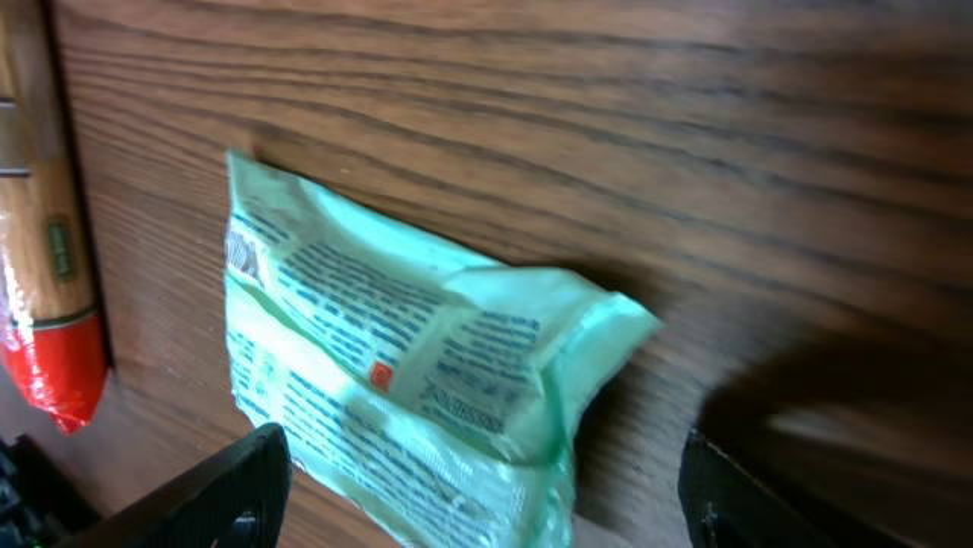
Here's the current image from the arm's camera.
**Question:** If the barcode at <240, 248> is tapped gently on its right side as the camera sees it, so it shifts a bit, are the mint-green plastic packet at <427, 356> and the barcode at <240, 248> closer together or further apart afterwards?
**Answer:** further apart

**Question:** If the barcode at <240, 248> must leave the photo by the nearest side, which way does it travel, right or left?
**Answer:** left

